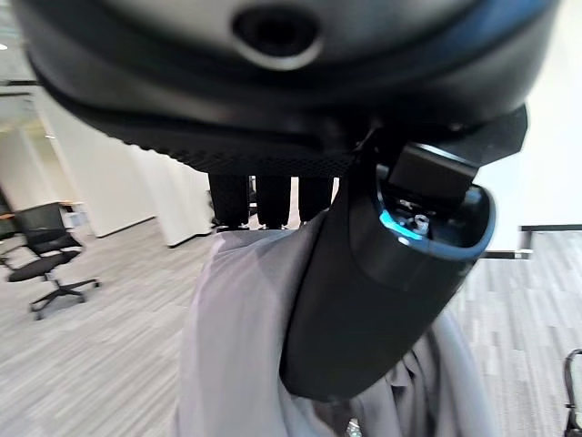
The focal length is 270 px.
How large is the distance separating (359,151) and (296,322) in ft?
0.174

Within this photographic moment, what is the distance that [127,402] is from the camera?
53.55 inches

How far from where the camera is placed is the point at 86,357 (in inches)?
68.90

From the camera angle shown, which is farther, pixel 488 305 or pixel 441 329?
pixel 488 305

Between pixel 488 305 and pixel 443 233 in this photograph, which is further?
pixel 488 305

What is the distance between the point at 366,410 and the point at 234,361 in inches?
2.09

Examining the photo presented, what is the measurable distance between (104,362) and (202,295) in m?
2.112

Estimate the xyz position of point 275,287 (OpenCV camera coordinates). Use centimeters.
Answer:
(-0.9, 1.9, 8.7)

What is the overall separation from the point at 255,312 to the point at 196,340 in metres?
0.027

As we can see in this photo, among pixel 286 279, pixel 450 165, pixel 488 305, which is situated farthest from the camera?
pixel 488 305

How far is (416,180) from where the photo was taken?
6.3 cm

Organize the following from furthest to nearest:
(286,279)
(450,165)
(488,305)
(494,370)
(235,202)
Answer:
(488,305), (494,370), (235,202), (286,279), (450,165)

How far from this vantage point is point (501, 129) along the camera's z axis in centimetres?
6.3

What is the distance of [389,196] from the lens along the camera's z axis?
0.064 meters

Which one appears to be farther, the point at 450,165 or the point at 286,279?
the point at 286,279

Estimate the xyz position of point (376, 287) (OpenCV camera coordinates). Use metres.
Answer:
(0.018, 0.014, 0.067)

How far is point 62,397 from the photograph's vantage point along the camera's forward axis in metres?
1.458

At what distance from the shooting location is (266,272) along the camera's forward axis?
89 millimetres

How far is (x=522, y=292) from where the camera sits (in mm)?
1496

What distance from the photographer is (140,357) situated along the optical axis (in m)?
1.667

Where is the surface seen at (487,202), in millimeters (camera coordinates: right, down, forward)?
(46, -6, 70)

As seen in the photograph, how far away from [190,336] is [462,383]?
0.103 meters
